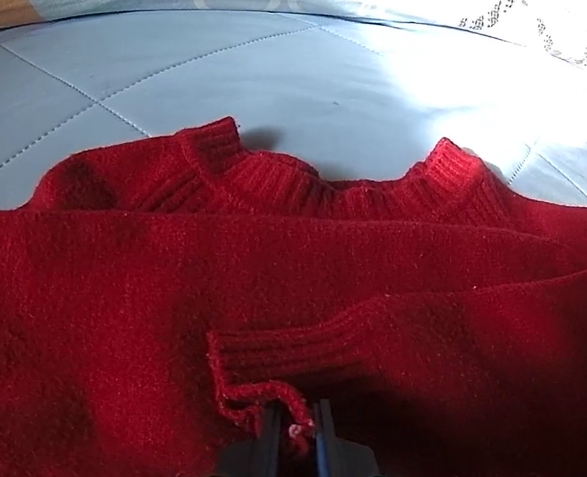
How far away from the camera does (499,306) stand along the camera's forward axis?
6.31 inches

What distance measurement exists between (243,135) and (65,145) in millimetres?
116

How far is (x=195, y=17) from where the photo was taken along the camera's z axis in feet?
1.19

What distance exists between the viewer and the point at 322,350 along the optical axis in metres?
0.14

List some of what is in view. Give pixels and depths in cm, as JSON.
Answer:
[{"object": "light blue quilted bed cover", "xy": [229, 70], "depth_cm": 29.3}, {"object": "red knit sweater", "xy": [67, 323], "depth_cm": 13.7}]

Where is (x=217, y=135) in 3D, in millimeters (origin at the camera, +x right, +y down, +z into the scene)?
(-41, -57, 212)

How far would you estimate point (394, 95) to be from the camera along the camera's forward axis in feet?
1.01

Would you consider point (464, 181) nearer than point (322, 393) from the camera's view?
No

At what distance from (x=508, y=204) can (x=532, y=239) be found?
42 mm

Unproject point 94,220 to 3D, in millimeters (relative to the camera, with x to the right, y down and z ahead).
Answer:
(-87, -11, 161)

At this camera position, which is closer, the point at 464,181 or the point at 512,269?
the point at 512,269

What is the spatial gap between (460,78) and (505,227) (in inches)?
8.72

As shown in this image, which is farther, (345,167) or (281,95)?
(281,95)

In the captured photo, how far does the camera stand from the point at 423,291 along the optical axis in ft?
0.57

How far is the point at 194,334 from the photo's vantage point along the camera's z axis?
0.459 feet

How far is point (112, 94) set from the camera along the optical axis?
26.1cm

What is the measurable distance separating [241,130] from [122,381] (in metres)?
0.17

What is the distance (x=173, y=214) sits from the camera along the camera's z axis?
0.17 metres
